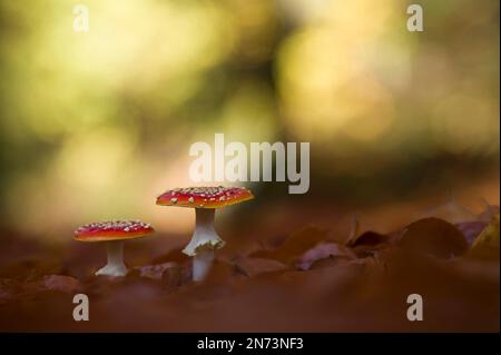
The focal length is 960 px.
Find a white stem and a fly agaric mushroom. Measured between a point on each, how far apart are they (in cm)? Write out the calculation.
White stem: at (203, 243), depth ≈ 99.3 cm
Fly agaric mushroom: at (204, 219), depth ≈ 99.8 cm
Difference across the image ≈ 2.4 cm
Depth difference = 99.8 - 99.3 = 0.5 cm
Distance = √(difference across the image² + depth difference²) = √(2.4² + 0.5²) = 2.5 cm
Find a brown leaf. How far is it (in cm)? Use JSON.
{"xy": [294, 245], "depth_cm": 103.4}
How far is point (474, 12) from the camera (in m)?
1.021
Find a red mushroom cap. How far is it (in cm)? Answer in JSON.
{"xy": [205, 197], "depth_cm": 96.2}
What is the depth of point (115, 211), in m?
1.014
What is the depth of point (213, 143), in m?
1.024
